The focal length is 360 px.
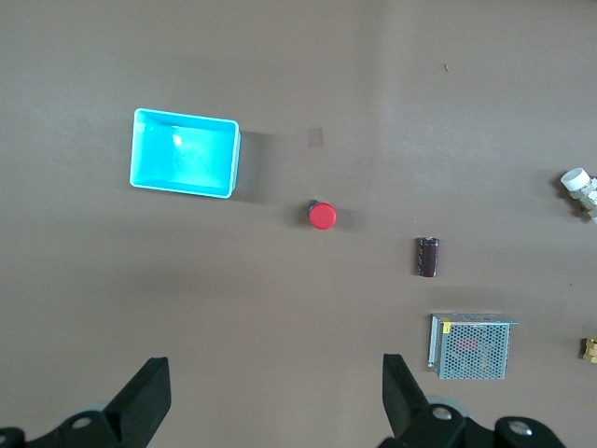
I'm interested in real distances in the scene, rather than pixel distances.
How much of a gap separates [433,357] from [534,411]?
229 millimetres

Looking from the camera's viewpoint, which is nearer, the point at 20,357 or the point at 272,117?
the point at 272,117

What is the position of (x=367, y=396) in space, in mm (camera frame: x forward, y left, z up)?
(645, -118, -301)

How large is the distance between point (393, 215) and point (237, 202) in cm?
25.7

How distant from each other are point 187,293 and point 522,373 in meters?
0.61

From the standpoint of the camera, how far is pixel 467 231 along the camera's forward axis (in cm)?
60.3

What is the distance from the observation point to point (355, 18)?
1.807 feet

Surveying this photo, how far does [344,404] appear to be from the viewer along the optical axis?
25.47 inches

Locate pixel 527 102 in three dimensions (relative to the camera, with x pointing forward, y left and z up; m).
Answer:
(0.573, -0.361, 0.201)

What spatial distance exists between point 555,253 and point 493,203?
5.60 inches

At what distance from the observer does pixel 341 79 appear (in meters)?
0.56

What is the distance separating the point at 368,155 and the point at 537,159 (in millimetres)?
278

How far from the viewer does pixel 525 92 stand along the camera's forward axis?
571 mm

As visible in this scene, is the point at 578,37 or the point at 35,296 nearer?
the point at 578,37

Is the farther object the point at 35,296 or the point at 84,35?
the point at 35,296

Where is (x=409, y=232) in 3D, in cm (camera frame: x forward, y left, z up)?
(60.2, -17.9, -0.8)

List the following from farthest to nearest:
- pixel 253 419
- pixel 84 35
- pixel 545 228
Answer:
pixel 253 419 → pixel 545 228 → pixel 84 35

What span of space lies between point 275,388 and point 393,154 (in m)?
0.45

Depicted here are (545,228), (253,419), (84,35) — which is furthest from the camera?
(253,419)

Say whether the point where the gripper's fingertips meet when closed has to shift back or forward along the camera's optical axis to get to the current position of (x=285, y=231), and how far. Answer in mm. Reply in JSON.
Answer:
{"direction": "forward", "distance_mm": 435}

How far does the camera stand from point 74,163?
1.898 ft

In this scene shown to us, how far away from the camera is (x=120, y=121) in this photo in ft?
1.87

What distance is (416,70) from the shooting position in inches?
22.18

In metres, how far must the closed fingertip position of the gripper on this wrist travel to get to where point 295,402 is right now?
0.54

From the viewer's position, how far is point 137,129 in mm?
512

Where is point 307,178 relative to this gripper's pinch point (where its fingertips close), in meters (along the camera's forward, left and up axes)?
(0.422, -0.020, 0.142)

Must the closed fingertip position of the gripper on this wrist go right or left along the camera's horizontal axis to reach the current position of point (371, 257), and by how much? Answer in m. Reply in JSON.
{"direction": "right", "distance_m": 0.128}
